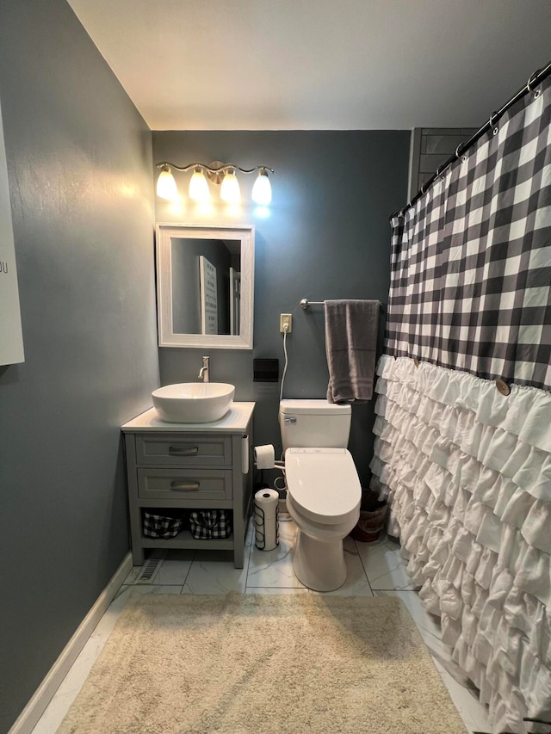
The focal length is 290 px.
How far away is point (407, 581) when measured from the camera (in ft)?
4.64

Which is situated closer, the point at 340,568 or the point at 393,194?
the point at 340,568

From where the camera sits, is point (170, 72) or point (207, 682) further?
point (170, 72)

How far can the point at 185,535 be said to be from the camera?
153cm

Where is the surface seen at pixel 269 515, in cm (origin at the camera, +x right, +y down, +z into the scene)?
(-3, 81, 158)

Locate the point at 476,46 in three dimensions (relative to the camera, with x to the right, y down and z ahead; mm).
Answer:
(833, -1330, 1202)

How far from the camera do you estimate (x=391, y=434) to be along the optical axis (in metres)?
1.63

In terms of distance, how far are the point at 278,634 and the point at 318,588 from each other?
11.1 inches

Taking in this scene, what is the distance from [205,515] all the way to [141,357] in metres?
0.92

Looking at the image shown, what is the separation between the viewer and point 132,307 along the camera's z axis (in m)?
1.51

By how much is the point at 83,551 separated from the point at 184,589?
0.52 meters

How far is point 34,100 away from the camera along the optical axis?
0.88 meters

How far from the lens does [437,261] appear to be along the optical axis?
126 centimetres

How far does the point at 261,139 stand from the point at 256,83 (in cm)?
34

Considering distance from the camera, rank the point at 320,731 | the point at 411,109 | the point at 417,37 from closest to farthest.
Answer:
the point at 320,731 < the point at 417,37 < the point at 411,109

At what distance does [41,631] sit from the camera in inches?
36.2

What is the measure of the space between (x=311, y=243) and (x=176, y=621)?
6.60 ft

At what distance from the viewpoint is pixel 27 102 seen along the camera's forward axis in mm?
858

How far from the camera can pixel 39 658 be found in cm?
91

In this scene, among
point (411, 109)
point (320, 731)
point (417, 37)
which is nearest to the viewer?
point (320, 731)

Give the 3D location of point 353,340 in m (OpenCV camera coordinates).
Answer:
(0.47, -0.16, 1.77)

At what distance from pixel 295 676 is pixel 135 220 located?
2.09 meters

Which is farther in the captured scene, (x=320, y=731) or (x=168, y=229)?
(x=168, y=229)
